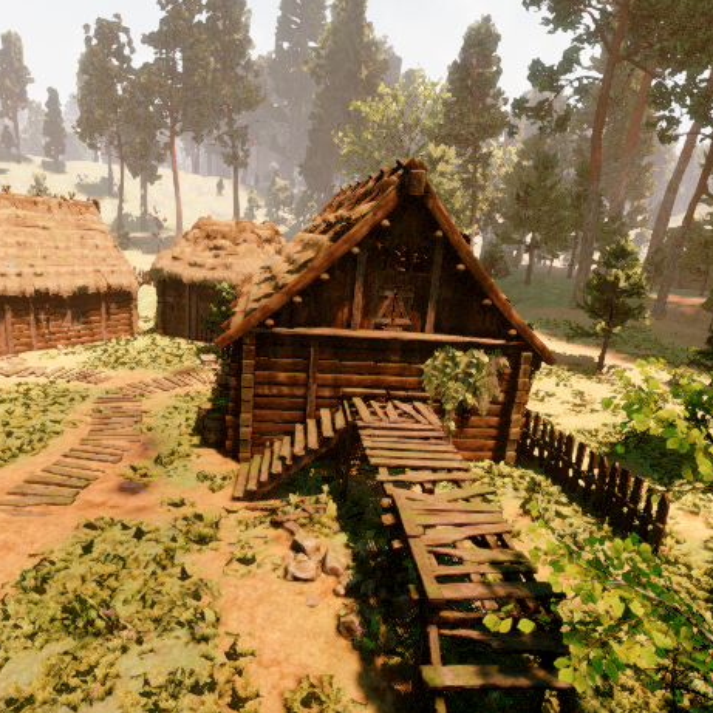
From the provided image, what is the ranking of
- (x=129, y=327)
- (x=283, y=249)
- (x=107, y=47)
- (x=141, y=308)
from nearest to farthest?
(x=283, y=249), (x=129, y=327), (x=141, y=308), (x=107, y=47)

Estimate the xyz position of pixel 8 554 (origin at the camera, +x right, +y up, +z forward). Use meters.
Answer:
(-6.22, -3.54, 8.42)

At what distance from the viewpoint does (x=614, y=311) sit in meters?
25.5

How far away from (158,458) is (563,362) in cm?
2082

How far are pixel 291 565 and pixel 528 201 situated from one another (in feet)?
141

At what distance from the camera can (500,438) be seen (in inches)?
585

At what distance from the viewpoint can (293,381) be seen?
13.2 metres

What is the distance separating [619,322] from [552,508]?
16.3 m

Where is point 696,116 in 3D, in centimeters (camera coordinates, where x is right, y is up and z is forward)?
(1926, 1358, 2964)

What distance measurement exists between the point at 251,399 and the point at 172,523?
3906 mm

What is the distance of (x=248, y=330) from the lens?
12478 millimetres

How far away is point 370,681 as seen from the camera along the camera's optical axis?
6609 mm

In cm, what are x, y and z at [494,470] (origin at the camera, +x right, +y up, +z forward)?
(370, -313, 1357)

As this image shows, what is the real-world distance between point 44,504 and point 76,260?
2069 centimetres

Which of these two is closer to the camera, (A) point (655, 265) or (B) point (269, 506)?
(B) point (269, 506)

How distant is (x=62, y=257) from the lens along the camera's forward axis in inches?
1039

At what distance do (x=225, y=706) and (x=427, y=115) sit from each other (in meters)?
66.0

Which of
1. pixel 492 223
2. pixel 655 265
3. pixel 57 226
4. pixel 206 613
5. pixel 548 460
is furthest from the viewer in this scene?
pixel 492 223

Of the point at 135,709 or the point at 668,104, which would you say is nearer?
the point at 135,709

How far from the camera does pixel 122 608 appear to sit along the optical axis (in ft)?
25.1

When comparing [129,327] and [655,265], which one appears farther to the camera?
[655,265]

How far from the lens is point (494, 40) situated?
5092 centimetres

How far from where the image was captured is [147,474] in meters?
12.2
